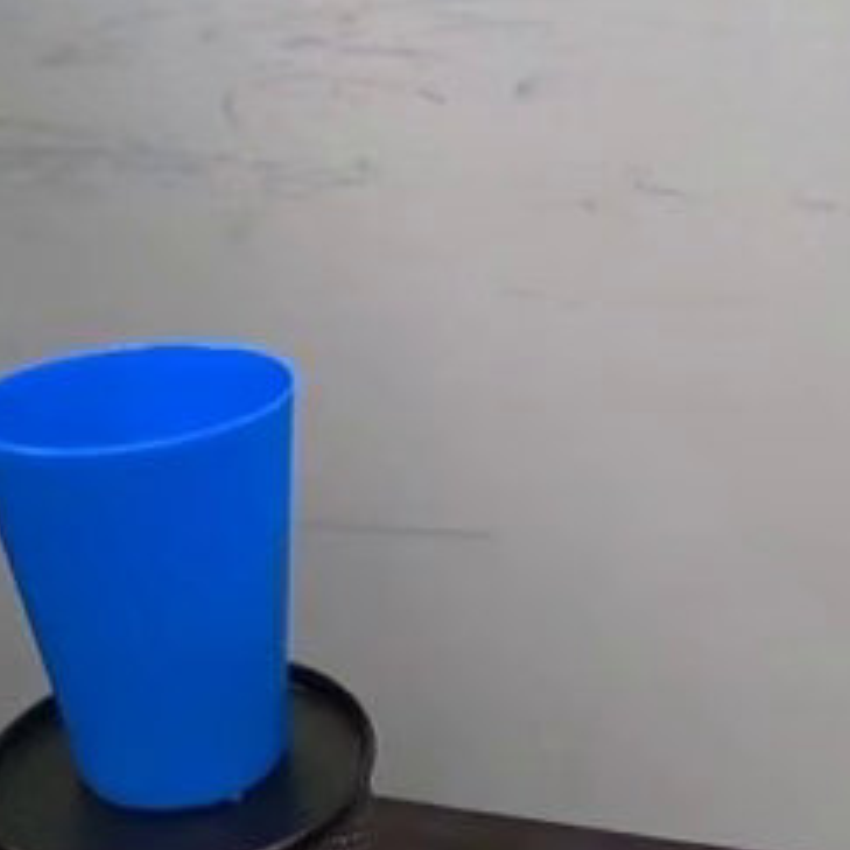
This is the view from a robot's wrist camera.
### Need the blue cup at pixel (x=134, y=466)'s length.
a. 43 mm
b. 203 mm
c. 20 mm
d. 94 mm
d

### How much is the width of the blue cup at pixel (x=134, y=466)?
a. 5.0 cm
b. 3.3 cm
a

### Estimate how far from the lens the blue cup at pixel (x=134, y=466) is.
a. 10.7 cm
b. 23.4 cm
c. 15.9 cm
b

